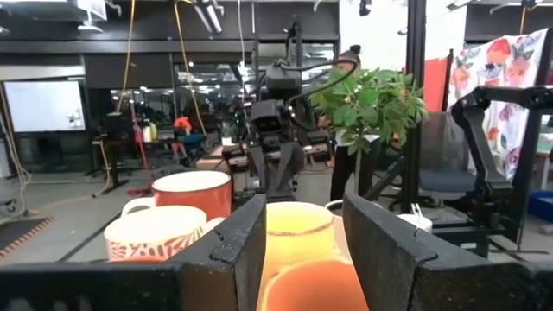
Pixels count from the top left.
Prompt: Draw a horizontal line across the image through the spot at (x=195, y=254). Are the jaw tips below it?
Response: no

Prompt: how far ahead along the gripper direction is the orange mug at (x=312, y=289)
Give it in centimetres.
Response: approx. 5.2 cm

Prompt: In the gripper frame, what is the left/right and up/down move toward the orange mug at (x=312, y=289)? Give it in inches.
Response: 0.5 in right, 3.7 in down

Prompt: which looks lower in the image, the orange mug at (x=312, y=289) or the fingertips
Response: the orange mug at (x=312, y=289)

